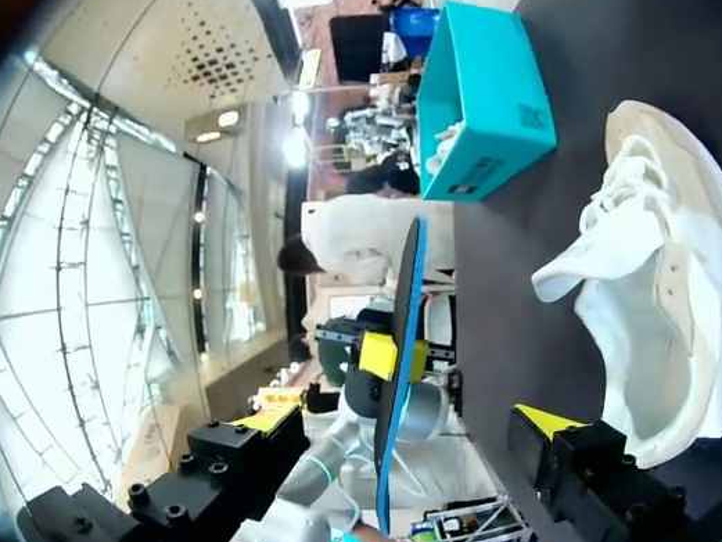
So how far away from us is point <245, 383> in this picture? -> 6.160 m.
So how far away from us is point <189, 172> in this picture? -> 5.321 m.
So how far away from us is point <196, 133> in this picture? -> 5.438 m.
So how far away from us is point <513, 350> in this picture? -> 0.479 m.
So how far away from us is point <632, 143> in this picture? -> 0.118 m.
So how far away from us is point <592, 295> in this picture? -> 0.150 m.
